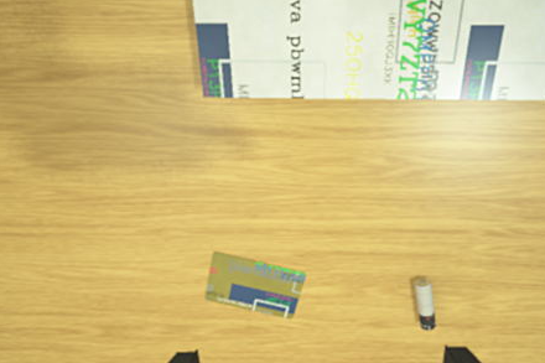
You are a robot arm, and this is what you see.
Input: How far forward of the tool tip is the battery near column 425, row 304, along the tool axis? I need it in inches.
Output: 7.3
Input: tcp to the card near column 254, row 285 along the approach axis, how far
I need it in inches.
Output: 7.9
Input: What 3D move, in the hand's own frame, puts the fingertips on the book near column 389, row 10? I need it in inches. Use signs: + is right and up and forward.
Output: [1.8, 4.9, 6.7]
